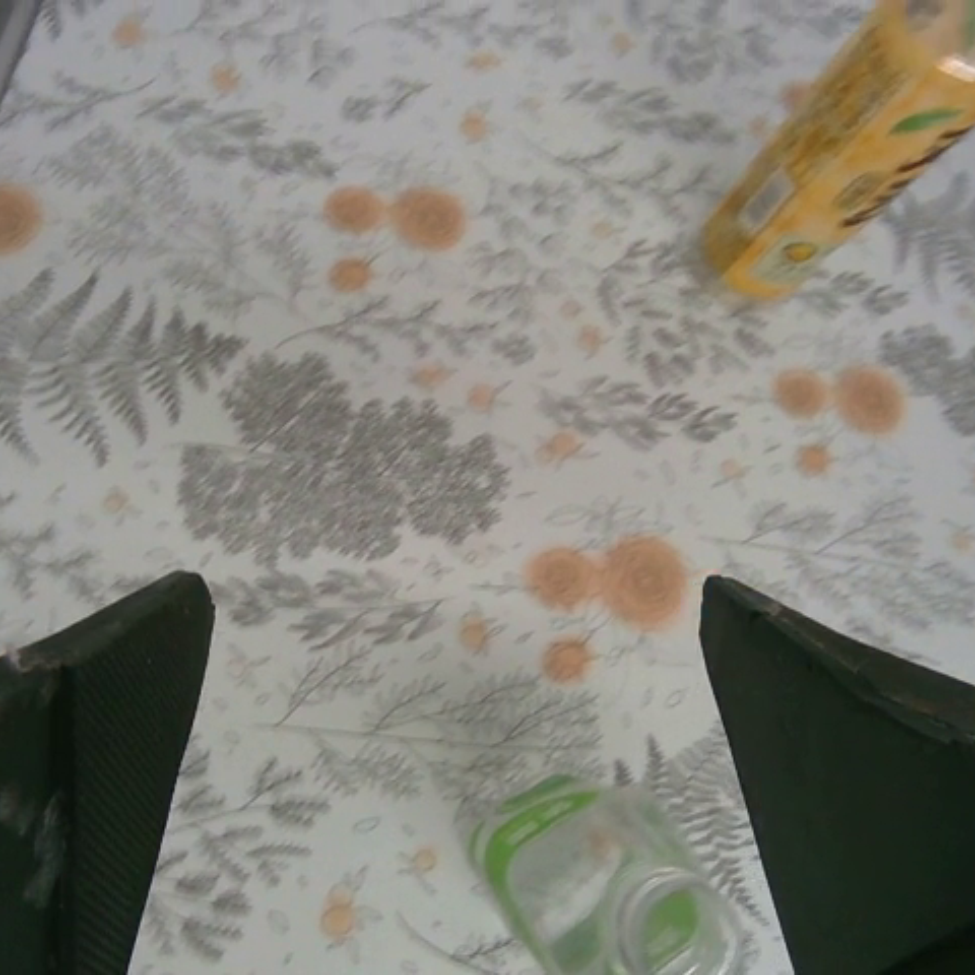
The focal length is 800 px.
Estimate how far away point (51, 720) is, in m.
0.090
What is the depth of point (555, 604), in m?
0.380
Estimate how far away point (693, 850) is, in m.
0.359
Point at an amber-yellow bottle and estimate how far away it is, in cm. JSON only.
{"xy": [929, 66], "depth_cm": 28.3}
